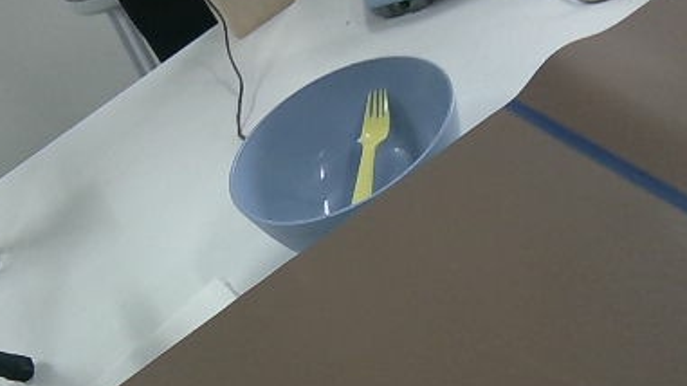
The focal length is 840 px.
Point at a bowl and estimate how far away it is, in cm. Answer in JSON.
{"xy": [294, 165], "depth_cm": 67.1}
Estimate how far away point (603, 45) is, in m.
0.513
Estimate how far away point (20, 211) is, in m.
0.933
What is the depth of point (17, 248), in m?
0.897
